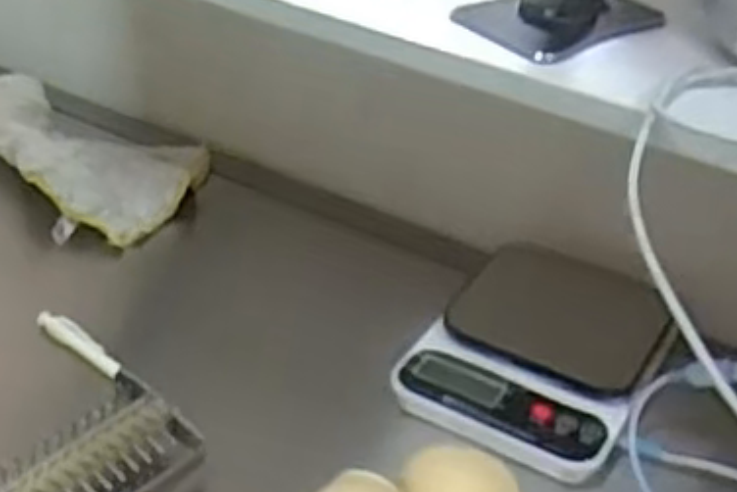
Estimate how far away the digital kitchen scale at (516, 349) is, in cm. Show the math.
Opposite edges: (404, 352), (610, 455)
Actual span ≈ 14.2 cm
Span in the image = √((610 − 404)² + (455 − 352)²) = 230 px
Focal length ≈ 1240 px
Depth = focal length × actual span / span in the image = 1240 × 14.2 / 230 = 76.6 cm
